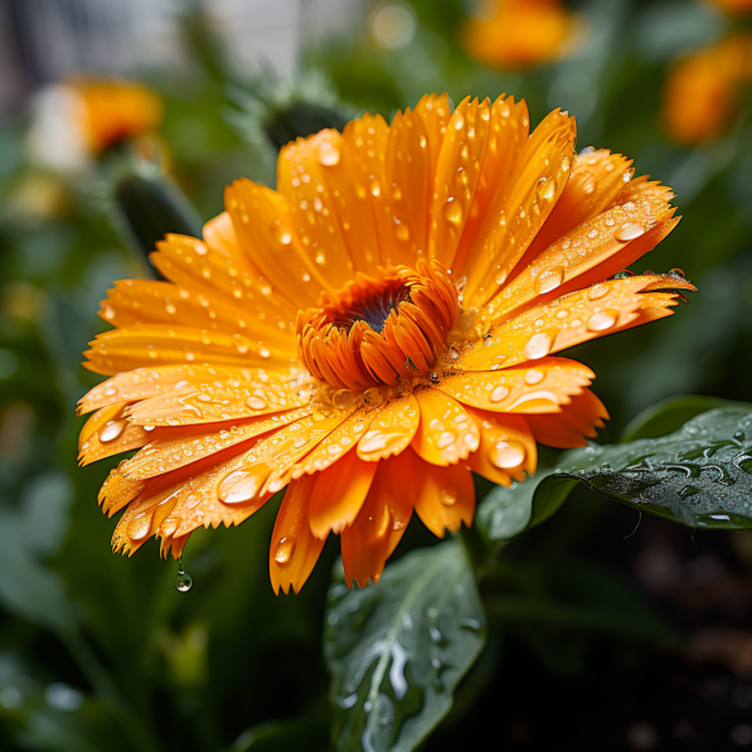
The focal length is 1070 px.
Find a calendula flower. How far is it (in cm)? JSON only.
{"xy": [373, 331], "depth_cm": 12.3}
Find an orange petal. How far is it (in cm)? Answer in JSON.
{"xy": [568, 323], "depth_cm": 10.5}
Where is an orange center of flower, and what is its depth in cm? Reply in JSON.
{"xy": [379, 326], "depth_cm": 13.1}
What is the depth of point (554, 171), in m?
0.11
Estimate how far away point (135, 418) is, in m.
0.11
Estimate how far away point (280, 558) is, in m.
0.11
